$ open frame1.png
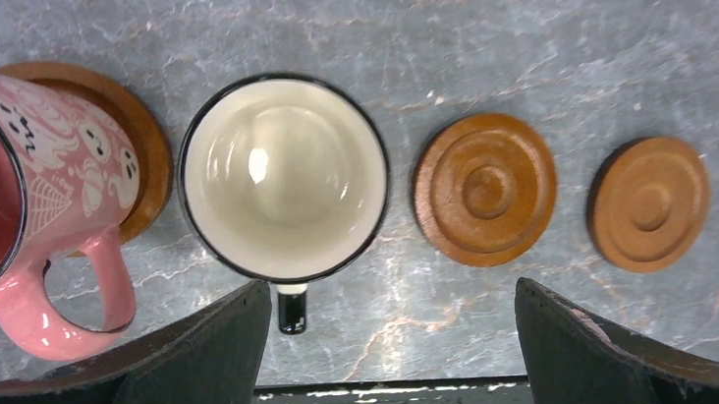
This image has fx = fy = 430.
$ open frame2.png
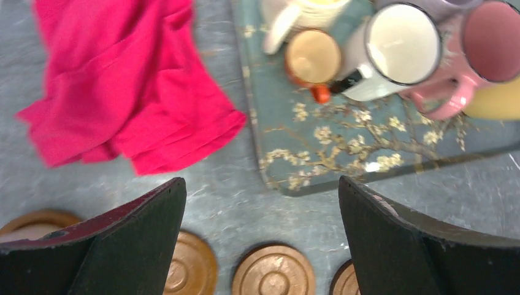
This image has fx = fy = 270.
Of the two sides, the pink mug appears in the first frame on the left.
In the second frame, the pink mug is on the right.
